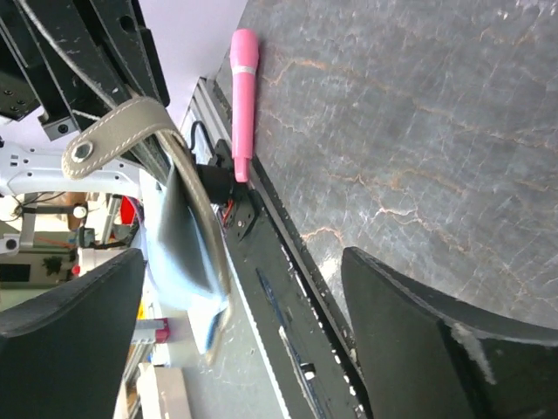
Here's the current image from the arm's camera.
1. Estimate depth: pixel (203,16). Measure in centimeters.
roughly 71.1 cm
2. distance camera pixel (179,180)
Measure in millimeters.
roughly 176 mm
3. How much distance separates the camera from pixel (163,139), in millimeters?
roughly 173 mm
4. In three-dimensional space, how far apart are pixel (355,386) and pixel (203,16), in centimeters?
roughly 67.6 cm
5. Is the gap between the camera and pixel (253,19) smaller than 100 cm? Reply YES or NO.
YES
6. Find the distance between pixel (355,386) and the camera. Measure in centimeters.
roughly 38.3 cm
